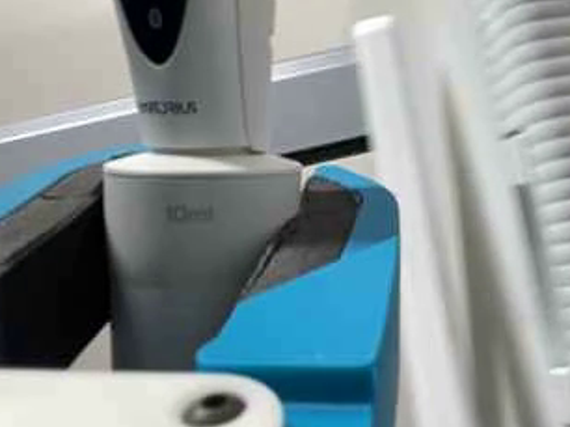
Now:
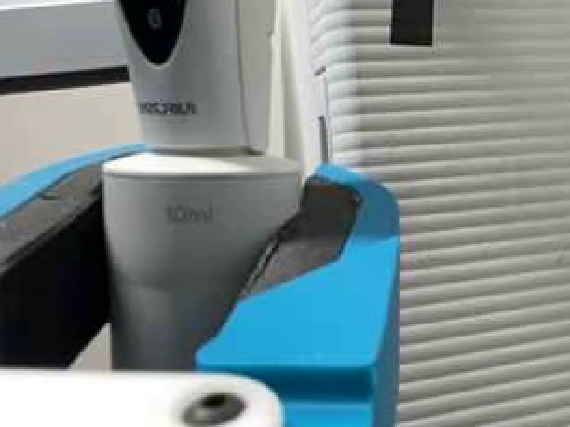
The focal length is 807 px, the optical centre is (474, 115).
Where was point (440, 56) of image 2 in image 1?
out of view
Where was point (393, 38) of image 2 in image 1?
out of view
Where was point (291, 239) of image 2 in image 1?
on the gripper
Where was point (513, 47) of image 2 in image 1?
out of view
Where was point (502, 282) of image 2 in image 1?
out of view
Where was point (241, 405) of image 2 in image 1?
on the gripper
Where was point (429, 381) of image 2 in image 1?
out of view
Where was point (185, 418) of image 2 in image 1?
on the gripper
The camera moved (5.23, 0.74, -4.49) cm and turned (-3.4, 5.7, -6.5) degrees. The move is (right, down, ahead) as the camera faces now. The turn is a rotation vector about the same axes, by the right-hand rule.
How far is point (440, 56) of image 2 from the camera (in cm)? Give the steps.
In image 1: out of view, so can't triangulate
Estimated depth ≈ 35.8 cm
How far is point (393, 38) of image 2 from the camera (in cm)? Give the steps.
In image 1: out of view, so can't triangulate
Estimated depth ≈ 35.3 cm
